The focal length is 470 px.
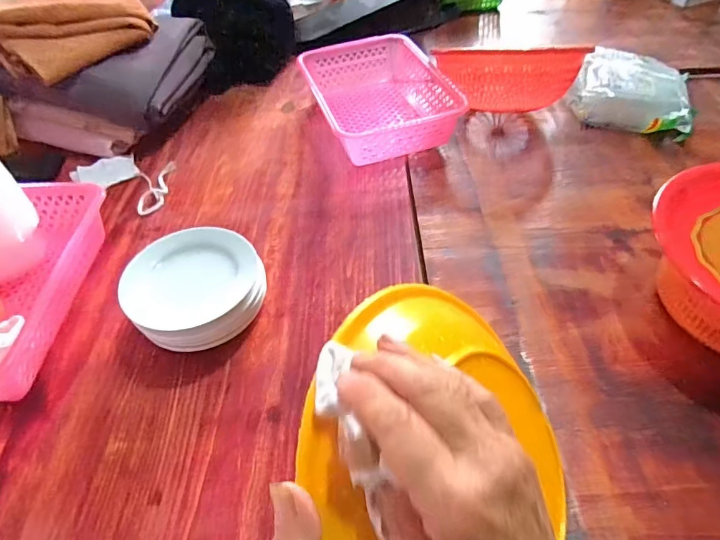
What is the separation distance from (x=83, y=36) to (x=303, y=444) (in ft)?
2.63

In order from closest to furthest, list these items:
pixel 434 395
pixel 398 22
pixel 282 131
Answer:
pixel 434 395, pixel 282 131, pixel 398 22

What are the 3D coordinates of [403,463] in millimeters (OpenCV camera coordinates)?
(18, 80, 193)

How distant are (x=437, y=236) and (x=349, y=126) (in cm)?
31.1

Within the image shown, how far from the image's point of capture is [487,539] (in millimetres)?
179

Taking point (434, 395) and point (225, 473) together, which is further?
point (225, 473)

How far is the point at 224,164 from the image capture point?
0.78m

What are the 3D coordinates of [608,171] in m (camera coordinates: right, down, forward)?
(0.412, -0.163, 0.779)

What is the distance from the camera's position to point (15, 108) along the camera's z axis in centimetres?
79.2

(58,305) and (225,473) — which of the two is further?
(58,305)

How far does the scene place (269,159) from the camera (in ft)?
2.56

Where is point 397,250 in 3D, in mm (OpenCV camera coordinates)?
(50, -25, 627)

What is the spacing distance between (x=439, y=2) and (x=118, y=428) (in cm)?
112.3

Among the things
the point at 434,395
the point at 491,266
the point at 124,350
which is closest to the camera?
the point at 434,395

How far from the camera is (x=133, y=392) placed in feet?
1.64

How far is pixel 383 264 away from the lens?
0.61 metres

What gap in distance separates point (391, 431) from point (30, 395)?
484 mm

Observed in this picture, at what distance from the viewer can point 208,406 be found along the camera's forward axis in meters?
0.49

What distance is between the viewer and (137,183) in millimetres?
746

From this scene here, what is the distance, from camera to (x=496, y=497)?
18.4cm

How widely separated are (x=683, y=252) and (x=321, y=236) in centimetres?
42.6

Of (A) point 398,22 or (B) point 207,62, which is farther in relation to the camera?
(A) point 398,22

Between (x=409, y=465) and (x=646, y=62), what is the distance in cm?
93.6
